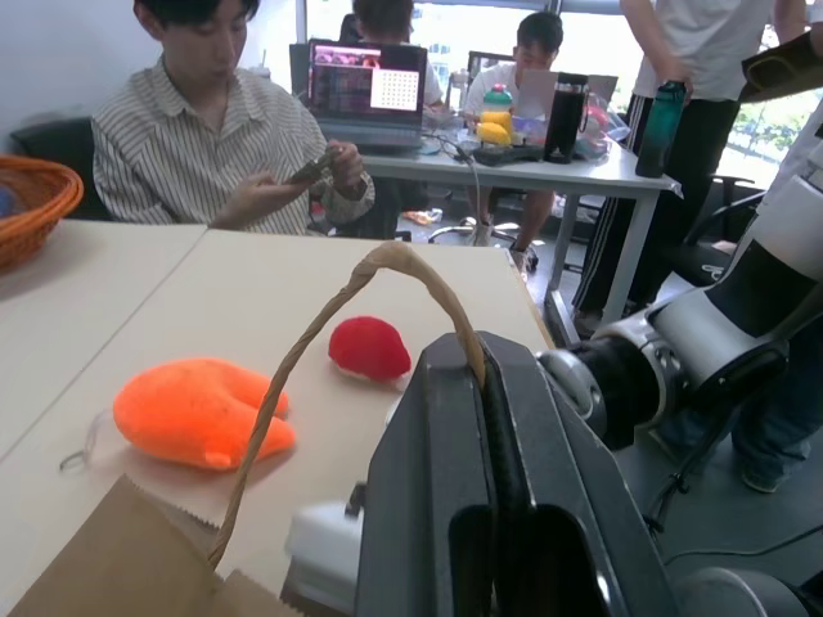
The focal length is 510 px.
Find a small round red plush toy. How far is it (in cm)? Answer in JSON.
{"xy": [367, 347], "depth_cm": 42.9}
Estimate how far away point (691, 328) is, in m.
0.311
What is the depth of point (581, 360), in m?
0.304
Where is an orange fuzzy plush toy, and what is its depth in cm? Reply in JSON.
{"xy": [187, 411], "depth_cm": 32.7}
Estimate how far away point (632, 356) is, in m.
0.307
